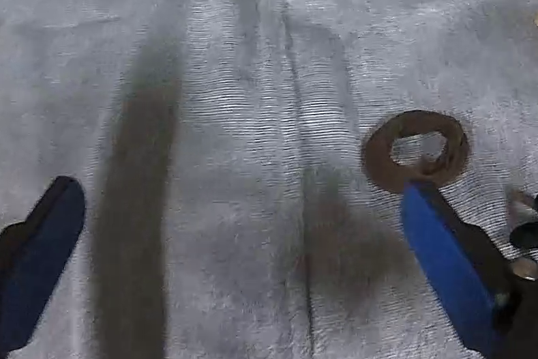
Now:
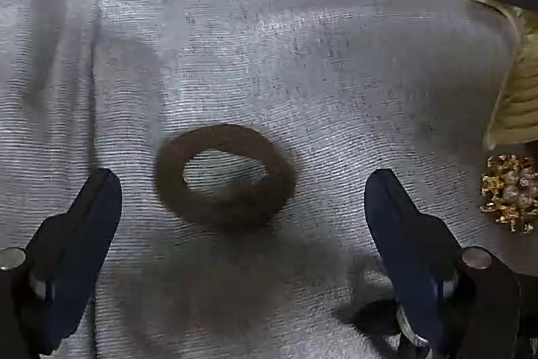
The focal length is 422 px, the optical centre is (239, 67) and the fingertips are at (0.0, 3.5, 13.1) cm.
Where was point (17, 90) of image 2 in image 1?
[229, 66]
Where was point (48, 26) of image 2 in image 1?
[247, 15]
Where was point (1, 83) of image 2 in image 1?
[213, 61]
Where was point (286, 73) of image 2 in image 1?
[445, 49]
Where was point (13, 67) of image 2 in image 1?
[223, 48]
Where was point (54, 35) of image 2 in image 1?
[254, 21]
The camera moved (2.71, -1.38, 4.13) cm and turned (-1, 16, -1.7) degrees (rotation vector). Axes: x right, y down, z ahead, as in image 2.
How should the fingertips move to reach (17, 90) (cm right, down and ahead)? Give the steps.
Same point in image 1: (229, 66)
Lens distortion: too large to triangulate
Estimated depth ≈ 14.7 cm
Right of the camera ≈ -8.6 cm
Down from the camera ≈ 0.9 cm
Offset = (right, down, depth) - fingertips = (-8.6, 0.9, 14.7) - (0.0, 3.5, 13.1) = (-8.6, -2.6, 1.6) cm
Between the fingers? no
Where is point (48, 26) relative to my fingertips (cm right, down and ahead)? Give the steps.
Same point in image 1: (247, 15)
Lens distortion: too large to triangulate
Estimated depth ≈ 16.7 cm
Right of the camera ≈ -8.2 cm
Down from the camera ≈ -1.8 cm
Offset = (right, down, depth) - fingertips = (-8.2, -1.8, 16.7) - (0.0, 3.5, 13.1) = (-8.2, -5.3, 3.6) cm
Between the fingers? no
